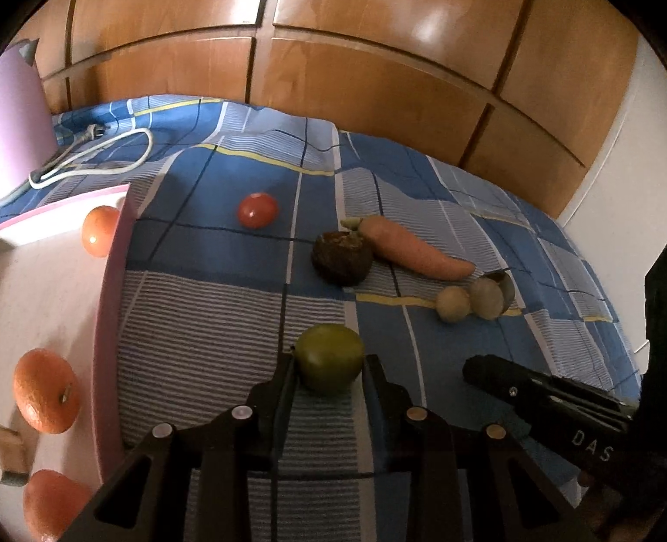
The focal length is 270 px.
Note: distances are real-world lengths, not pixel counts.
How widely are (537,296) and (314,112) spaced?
38.6 centimetres

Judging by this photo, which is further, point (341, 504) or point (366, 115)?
point (366, 115)

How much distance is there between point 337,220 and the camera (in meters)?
0.225

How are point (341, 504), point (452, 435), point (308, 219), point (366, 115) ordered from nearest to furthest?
point (452, 435) → point (341, 504) → point (308, 219) → point (366, 115)

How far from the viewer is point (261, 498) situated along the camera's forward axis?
77mm

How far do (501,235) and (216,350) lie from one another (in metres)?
0.318

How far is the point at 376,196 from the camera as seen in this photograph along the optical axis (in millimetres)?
240

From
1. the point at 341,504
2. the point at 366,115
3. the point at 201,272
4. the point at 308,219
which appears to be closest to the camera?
the point at 341,504

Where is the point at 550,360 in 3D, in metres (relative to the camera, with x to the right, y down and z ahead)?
(0.184, 0.070, 0.159)

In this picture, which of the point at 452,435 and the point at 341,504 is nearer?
the point at 452,435

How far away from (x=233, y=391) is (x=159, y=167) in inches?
8.49

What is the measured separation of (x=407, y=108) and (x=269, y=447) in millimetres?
456

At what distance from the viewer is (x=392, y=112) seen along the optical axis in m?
0.369

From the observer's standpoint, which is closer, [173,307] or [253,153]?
[173,307]

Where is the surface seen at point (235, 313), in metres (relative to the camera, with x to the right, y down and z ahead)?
(-0.055, 0.023, 0.140)

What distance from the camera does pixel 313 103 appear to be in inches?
13.92

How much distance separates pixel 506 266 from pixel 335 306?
0.622ft

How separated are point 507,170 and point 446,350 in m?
0.482

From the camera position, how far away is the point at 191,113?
30.2 centimetres

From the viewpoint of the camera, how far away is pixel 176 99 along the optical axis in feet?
0.955

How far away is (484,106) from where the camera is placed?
1.145ft

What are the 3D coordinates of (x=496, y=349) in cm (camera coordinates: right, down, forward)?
(12.4, 5.7, 16.8)

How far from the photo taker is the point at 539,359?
0.162 m
